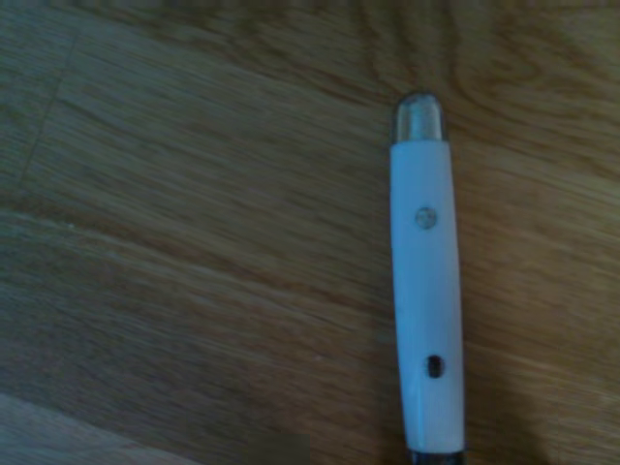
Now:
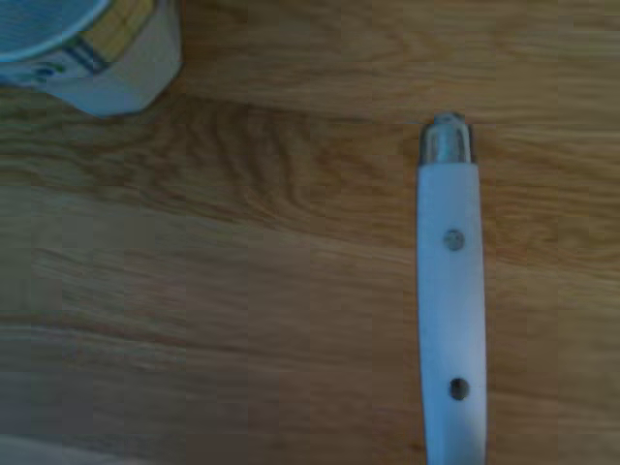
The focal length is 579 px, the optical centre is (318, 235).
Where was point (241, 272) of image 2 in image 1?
[360, 180]
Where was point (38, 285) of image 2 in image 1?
[53, 152]
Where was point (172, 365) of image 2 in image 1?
[240, 300]
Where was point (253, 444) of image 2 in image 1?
[346, 434]
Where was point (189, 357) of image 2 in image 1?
[266, 293]
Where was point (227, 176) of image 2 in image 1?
[357, 34]
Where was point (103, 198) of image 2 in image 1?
[167, 38]
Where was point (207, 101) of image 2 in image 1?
out of view
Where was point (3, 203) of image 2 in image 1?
[17, 25]
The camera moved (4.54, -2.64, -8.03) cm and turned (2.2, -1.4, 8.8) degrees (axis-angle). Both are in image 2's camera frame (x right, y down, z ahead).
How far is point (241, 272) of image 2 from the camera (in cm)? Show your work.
In image 1: (360, 180)
Lens distortion: small
Without the rotation = (360, 180) rotated by (-2.2, 1.4, -8.8) degrees = (367, 195)
Disparity in x = 367 − 241 = 126 px
Pixels from centre = 367 − 318 = 49 px
Depth = (focal length × move right − pixels from centre × move ahead) / disparity = (579 × 4.54 − 49 × (-8.03)) / 126 = (2628.66 − (-393.47)) / 126 = 3022.13 / 126 = 24.0 cm
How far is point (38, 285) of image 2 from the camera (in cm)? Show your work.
In image 1: (53, 152)
Lens distortion: small
Without the rotation = (53, 152) rotated by (-2.2, 1.4, -8.8) degrees = (63, 215)
Disparity in y = 215 − 285 = -70 px
Pixels from centre = 215 − 235 = -20 px
Depth = (focal length × move down − pixels from centre × move ahead) / disparity = (579 × (-2.64) − (-20) × (-8.03)) / (-70) = (-1528.56 − 160.6) / (-70) = -1689.16 / (-70) = 24.1 cm
